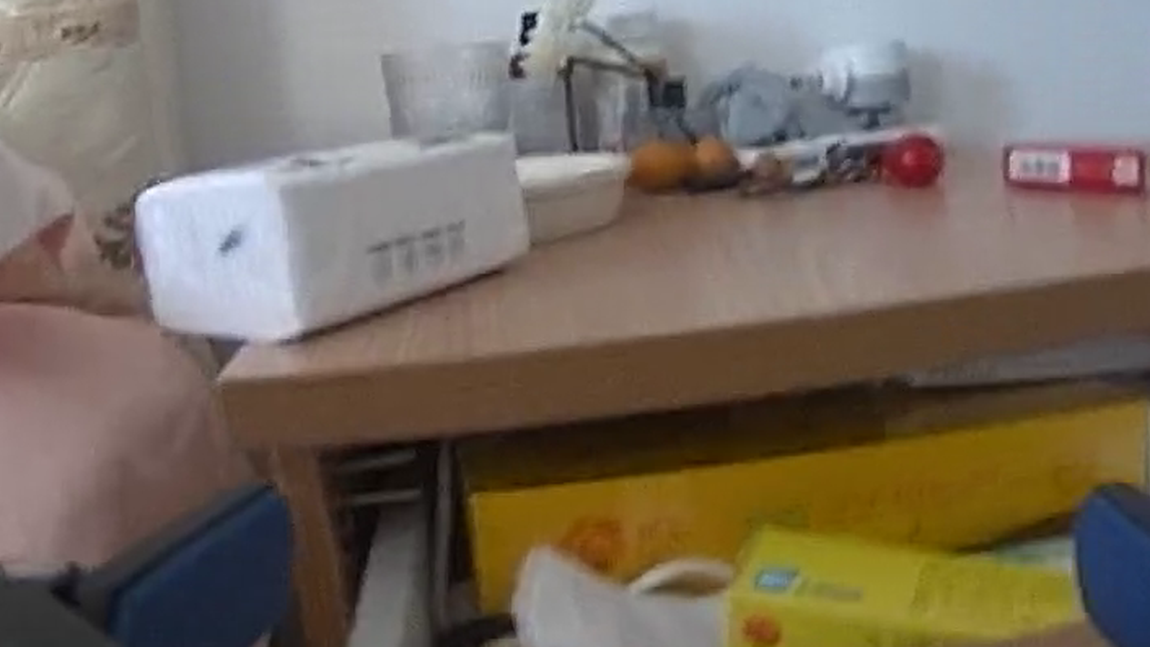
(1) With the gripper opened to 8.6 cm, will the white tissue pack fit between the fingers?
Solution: yes
